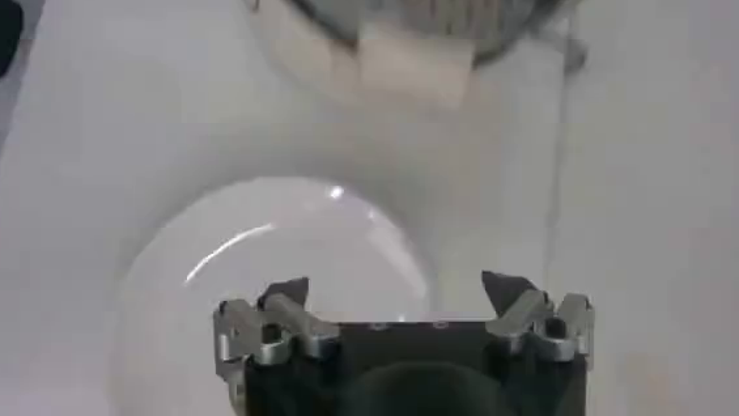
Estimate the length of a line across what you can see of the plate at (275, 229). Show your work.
Physical size ≈ 28.8 cm
Edge pixels: (112, 358), (390, 221)
Apparent size = √((390 − 112)² + (358 − 221)²) = 310 px
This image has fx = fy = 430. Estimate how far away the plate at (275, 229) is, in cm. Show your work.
Depth = focal length × physical size / apparent size = 430 × 28.8 / 310 = 39.9 cm
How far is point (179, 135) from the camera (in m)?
0.424
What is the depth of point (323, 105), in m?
0.474
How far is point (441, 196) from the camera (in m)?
0.510
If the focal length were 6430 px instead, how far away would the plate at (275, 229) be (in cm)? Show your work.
Depth = focal length × physical size / apparent size = 6430 × 28.8 / 310 = 597.4 cm
